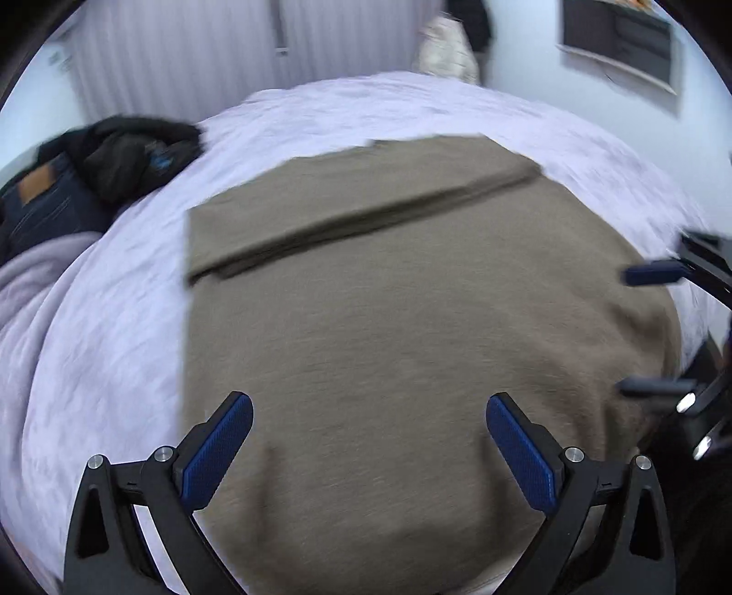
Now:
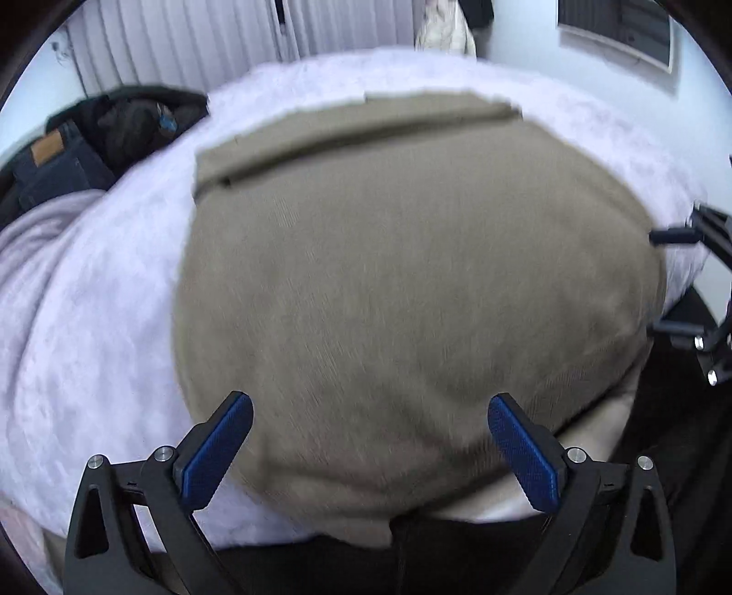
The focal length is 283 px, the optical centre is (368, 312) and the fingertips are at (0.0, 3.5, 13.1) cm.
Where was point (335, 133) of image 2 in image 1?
[339, 215]
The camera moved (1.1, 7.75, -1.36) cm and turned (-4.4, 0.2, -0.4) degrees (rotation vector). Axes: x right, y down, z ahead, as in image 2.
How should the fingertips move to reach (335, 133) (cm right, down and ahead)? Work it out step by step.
Match in image 1: (339, 215)
Lens distortion: too large to triangulate
Depth: about 24.8 cm
Right of the camera: about -3.5 cm
Down from the camera: about -18.5 cm
From the fingertips = (right, down, depth) - fingertips = (-3.5, -18.5, 24.8) - (0.0, 3.5, 13.1) = (-3.5, -22.0, 11.7) cm
Between the fingers? no
